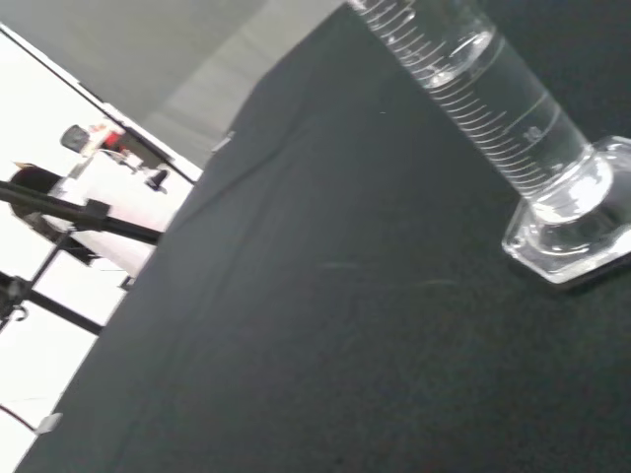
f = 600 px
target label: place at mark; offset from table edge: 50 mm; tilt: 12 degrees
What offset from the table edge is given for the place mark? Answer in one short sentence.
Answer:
The offset from the table edge is 50 mm.
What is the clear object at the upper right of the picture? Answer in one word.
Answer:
Cylinder
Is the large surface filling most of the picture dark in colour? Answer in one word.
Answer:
Yes
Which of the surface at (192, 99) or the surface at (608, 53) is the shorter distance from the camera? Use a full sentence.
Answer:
Measured from the camera, the closer of the surface at (192, 99) and the surface at (608, 53) is the surface at (608, 53).
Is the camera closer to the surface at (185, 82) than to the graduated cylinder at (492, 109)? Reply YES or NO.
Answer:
NO
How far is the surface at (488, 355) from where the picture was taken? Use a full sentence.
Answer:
The surface at (488, 355) is at a depth of 20.3 cm.
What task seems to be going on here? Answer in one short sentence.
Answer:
It looks like a liquid is being measured or its level read.
